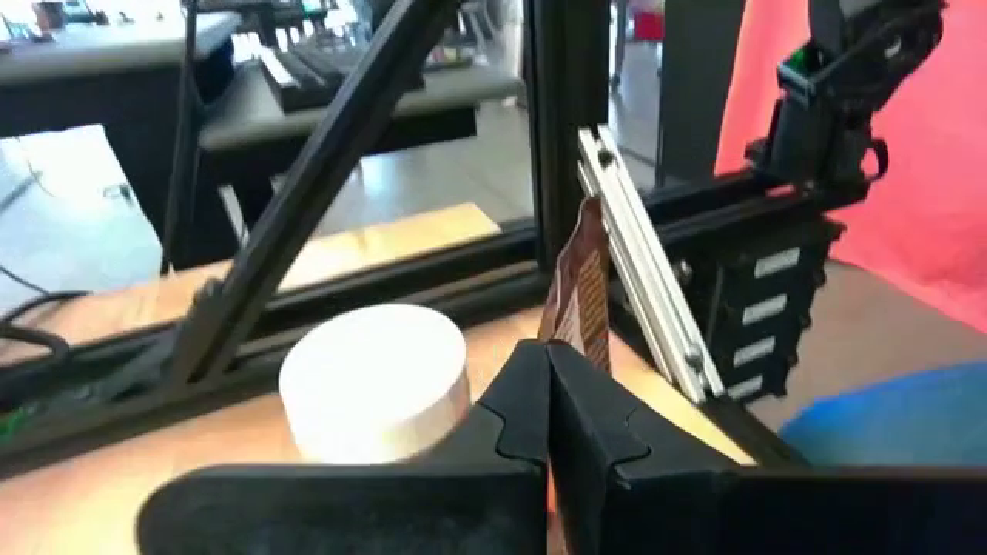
fingertips to the brown packet @ (574,316) along approach axis	1.3 cm
the brown packet @ (574,316) side-to-side offset	right: 0.8 cm
the brown packet @ (574,316) vertical misalignment, end effector frame	up: 0.7 cm
